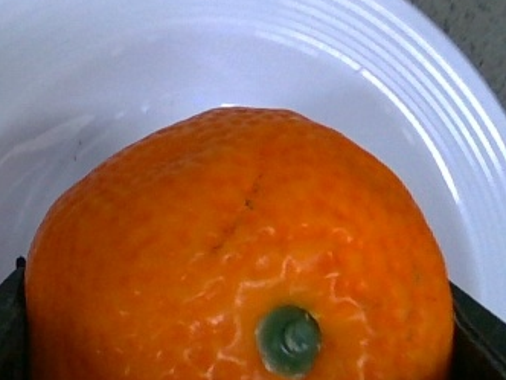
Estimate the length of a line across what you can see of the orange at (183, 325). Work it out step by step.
Physical size ≈ 5.9 cm
Edge pixels: (29, 325), (453, 325)
Apparent size = 453 - 29 = 424 px
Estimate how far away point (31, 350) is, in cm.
8.7
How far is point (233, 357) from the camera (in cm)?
7.3
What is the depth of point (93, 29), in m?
0.166
